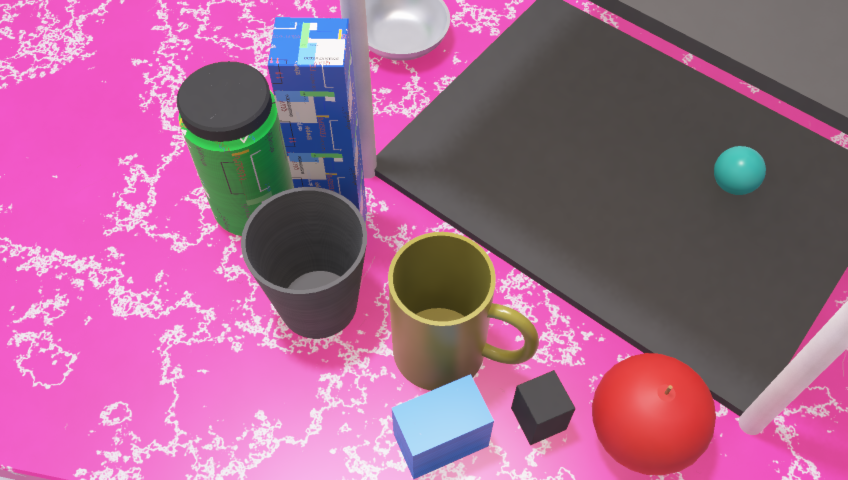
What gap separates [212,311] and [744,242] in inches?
16.72

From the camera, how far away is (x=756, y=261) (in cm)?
67.0

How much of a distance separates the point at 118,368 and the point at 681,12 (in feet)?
1.519

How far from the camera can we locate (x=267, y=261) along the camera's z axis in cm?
61.8

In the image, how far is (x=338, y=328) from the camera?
63.7cm

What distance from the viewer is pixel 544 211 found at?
694mm

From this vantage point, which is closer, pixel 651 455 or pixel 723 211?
pixel 651 455

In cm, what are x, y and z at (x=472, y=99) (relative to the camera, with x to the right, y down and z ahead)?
(4.3, -12.6, 75.6)

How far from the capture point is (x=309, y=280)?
0.665m

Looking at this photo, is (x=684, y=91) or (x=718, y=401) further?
(x=684, y=91)

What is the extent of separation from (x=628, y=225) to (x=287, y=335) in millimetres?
286

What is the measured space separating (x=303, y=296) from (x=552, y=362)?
0.652 ft

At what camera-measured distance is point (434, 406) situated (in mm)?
559

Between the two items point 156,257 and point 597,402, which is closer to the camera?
point 597,402

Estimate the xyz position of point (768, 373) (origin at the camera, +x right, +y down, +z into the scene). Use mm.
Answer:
(252, 98, 620)

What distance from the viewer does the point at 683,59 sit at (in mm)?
795

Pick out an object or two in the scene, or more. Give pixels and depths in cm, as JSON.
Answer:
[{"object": "box", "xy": [318, 104], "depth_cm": 53.0}, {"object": "bowl", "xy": [405, 27], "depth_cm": 81.0}]

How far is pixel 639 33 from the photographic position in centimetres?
81.3
